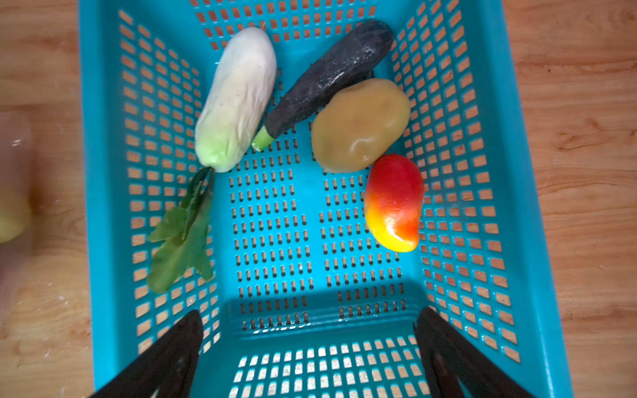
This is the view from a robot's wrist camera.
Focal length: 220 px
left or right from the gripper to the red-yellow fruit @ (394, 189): right
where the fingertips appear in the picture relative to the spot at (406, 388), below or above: above
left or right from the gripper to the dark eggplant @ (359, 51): right
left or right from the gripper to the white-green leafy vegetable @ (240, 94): left
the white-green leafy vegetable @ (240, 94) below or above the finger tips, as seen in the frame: above
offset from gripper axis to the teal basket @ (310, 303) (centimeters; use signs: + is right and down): [0.1, 10.9]
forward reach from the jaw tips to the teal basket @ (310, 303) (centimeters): 9.3
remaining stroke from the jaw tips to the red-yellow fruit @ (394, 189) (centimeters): 10.6
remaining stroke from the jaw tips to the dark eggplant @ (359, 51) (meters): 0.174
